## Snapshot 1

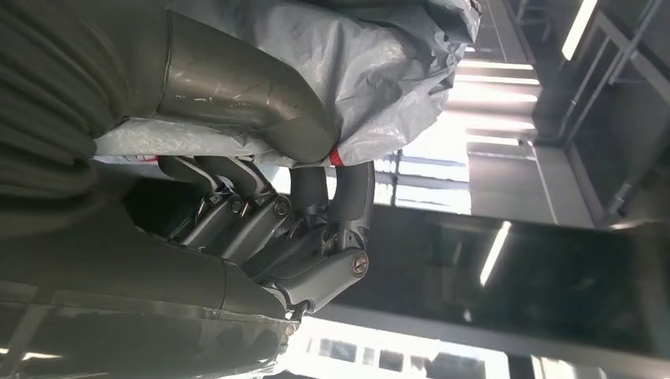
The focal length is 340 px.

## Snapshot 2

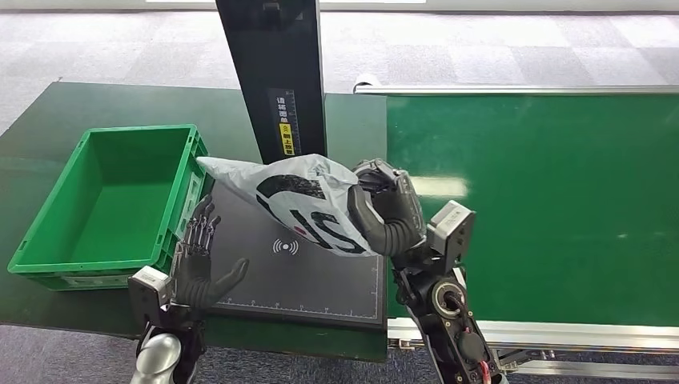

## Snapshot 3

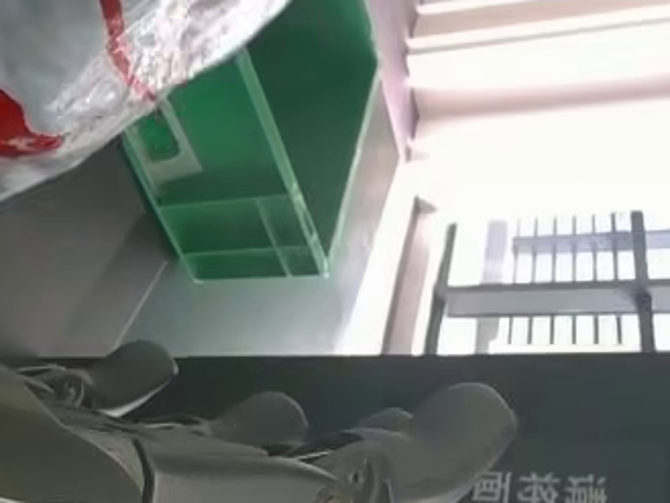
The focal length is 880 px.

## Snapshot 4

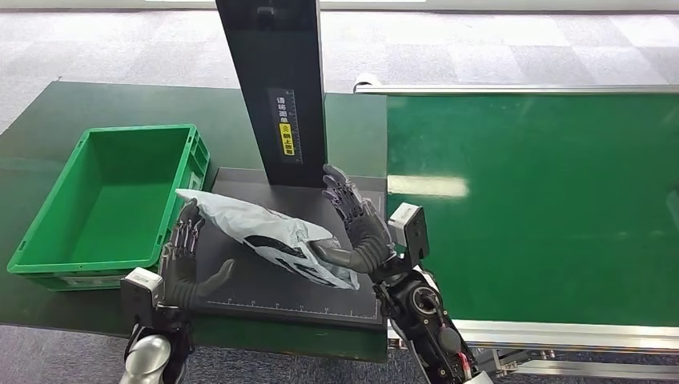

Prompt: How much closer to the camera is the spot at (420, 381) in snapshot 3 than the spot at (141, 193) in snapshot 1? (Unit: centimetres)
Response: 8.9 cm

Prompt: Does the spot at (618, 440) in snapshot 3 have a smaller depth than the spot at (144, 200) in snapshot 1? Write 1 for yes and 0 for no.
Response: 1

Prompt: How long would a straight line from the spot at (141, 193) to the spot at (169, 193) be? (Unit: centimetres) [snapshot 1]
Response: 4.0 cm

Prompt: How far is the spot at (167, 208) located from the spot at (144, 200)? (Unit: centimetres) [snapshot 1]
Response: 4.1 cm

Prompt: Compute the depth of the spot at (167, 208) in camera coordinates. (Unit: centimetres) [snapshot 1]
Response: 43.0 cm

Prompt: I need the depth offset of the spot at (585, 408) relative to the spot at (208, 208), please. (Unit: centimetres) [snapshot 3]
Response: -26.1 cm

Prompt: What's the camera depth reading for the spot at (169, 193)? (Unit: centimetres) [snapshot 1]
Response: 45.2 cm

